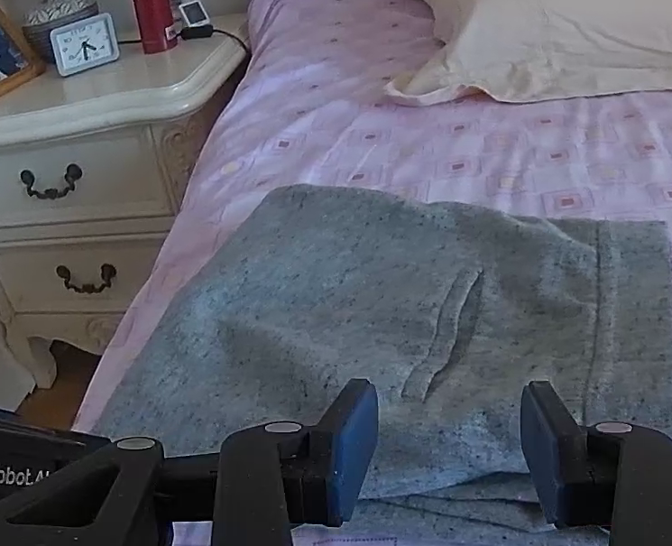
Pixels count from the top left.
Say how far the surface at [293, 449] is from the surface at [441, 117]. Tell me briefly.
Just about 0.593 meters.

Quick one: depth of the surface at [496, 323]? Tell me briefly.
Looks like 0.321 meters.

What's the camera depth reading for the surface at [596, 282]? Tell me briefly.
0.312 meters or so.

